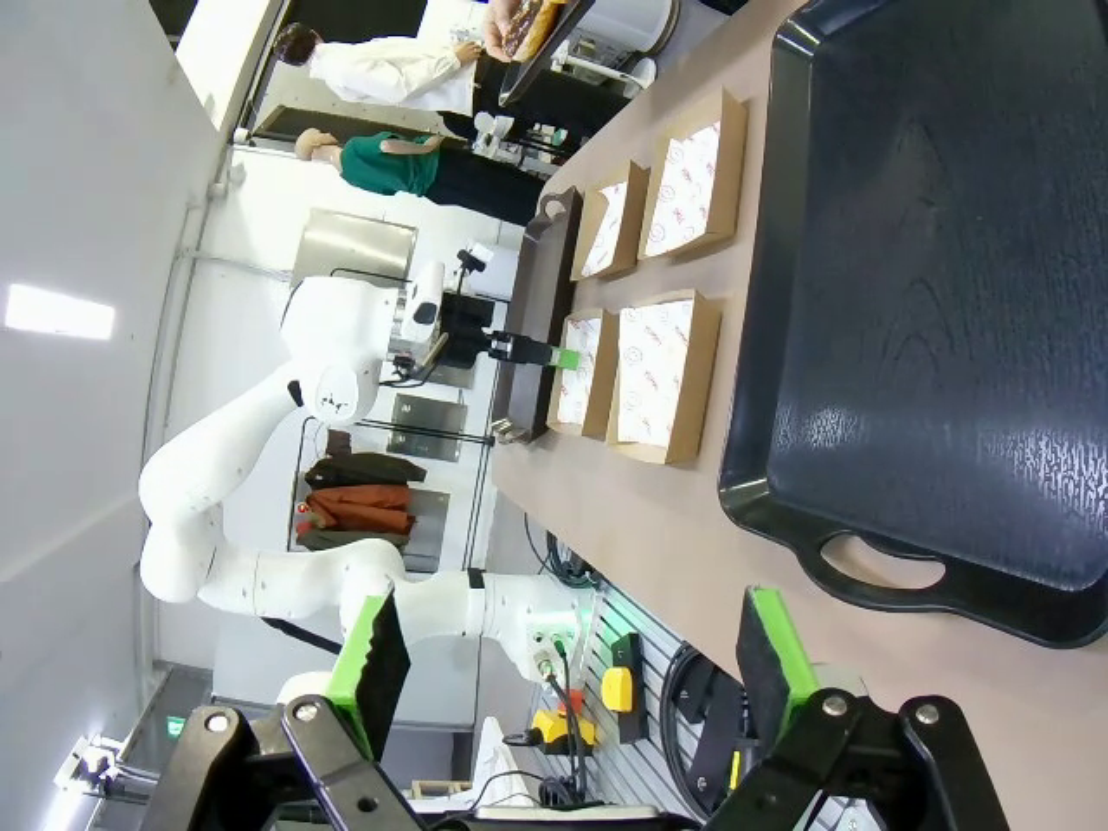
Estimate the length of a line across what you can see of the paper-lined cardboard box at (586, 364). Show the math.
Actual span ≈ 14.7 cm
Endpoints: (575, 433), (596, 310)
Span in pixels = √((596 − 575)² + (433 − 310)²) = 125 px
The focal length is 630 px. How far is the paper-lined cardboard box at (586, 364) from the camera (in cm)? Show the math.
Distance from the camera = focal length × actual span / span in pixels = 630 × 14.7 / 125 = 74.1 cm
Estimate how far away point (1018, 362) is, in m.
0.230
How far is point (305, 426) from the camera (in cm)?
385.9
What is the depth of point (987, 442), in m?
0.243
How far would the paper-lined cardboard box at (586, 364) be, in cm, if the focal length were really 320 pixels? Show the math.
Distance from the camera = focal length × actual span / span in pixels = 320 × 14.7 / 125 = 37.6 cm
